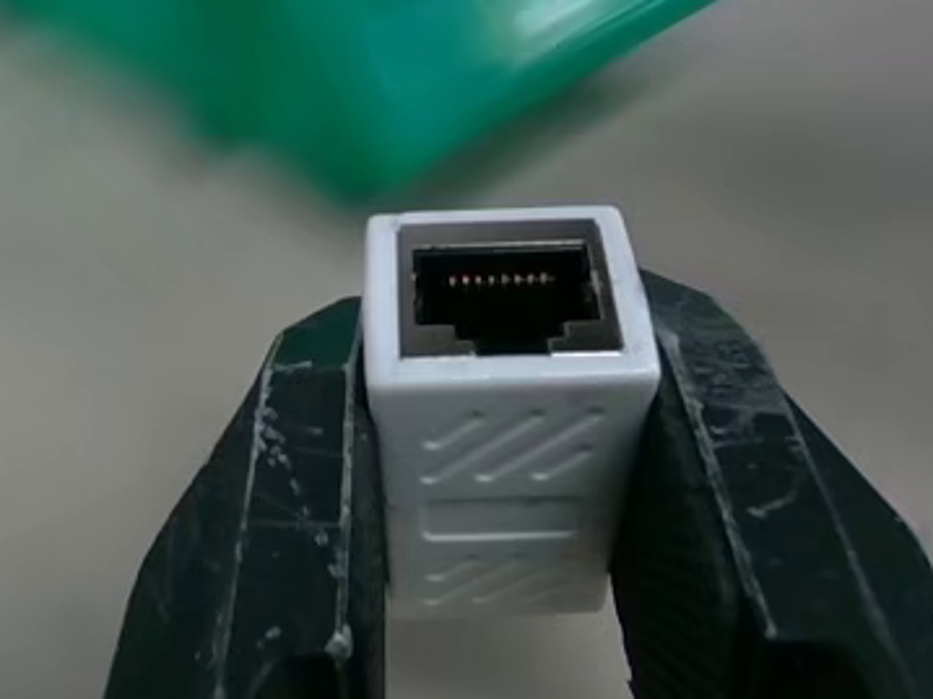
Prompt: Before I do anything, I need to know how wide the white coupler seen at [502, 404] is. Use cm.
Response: 2.0cm

